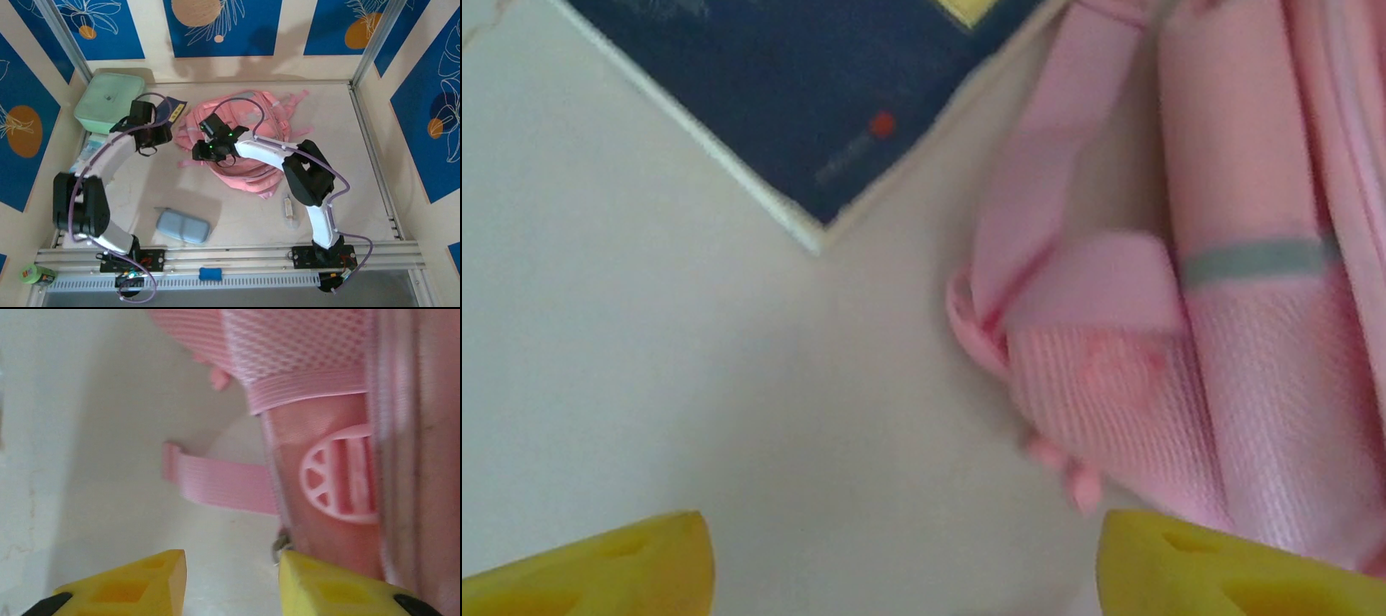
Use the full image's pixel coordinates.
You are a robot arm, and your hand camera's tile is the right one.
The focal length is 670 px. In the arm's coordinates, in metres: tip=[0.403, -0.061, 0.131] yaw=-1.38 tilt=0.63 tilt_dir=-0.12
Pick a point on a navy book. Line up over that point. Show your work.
Navy book: at (774, 43)
Spot straight below the gripper: (829, 456)
Gap right in the image ≈ -0.018 m
Gap up in the image ≈ 0.119 m
Image right, in the arm's axes = (cos(yaw), sin(yaw)) = (cos(-1.38), sin(-1.38)) = (0.190, -0.982)
Image up, in the arm's axes = (-sin(yaw), cos(yaw)) = (0.982, 0.190)
Move = gap right × image right + gap up × image up = -0.018 × (0.190, -0.982) + 0.119 × (0.982, 0.190) = (0.113, 0.040) m
New position = tip + move = (0.403, -0.061) + (0.113, 0.040) = (0.516, -0.021) m
Length of the move = √(0.113² + 0.040²) = 0.120 m
Already lined up (within 0.02 m)? 0.120 ≥ 0.02, so no
